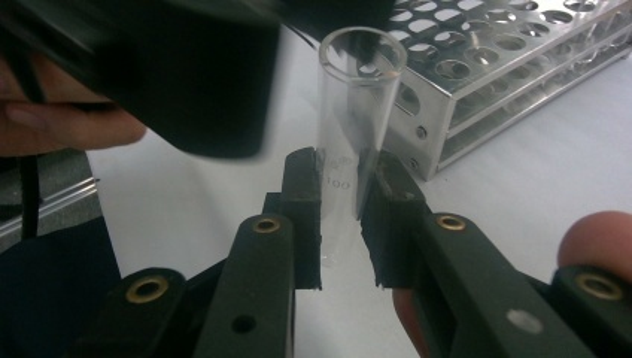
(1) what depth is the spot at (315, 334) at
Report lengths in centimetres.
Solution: That's 16.9 centimetres.
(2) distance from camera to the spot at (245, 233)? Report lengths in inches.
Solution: 2.8 inches.
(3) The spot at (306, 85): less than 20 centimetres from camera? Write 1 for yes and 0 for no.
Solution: 0
